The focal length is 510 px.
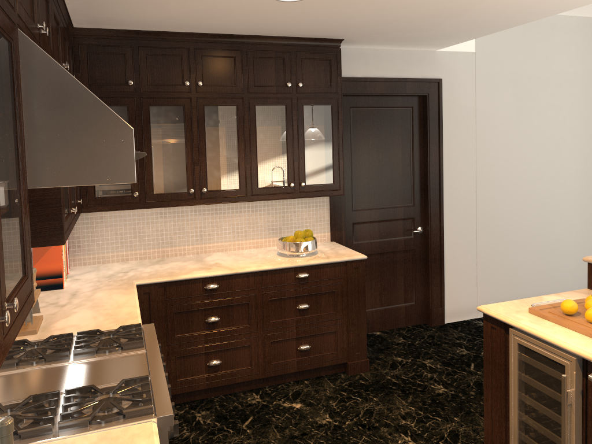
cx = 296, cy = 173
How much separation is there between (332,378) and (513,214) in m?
2.56

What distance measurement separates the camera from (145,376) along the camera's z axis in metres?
1.87

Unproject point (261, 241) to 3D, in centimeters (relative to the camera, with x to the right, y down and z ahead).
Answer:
(-29, 56, 425)

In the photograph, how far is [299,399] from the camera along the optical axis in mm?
3546

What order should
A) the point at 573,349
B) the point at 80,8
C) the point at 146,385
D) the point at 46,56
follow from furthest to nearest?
the point at 80,8
the point at 573,349
the point at 146,385
the point at 46,56

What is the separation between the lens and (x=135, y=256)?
392 cm

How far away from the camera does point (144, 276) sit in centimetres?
343

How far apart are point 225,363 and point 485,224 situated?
9.43ft

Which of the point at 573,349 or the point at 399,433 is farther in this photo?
the point at 399,433

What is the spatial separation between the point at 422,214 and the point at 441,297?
0.81 m

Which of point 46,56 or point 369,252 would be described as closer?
point 46,56

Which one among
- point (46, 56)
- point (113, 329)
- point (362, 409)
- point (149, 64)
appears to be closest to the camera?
point (46, 56)

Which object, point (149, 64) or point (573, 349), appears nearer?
point (573, 349)

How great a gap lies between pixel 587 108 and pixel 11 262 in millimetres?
5666

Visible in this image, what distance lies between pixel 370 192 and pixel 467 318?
162 centimetres

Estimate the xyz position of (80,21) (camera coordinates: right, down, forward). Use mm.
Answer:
(-1377, -973, 3264)

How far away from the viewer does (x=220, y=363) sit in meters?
3.57

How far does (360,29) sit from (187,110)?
139 cm

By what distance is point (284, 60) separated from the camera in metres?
3.93

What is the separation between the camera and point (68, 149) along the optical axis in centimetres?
150

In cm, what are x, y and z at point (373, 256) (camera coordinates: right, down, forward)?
(71, 76, 472)

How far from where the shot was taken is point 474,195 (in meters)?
4.95

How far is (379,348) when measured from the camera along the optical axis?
172 inches
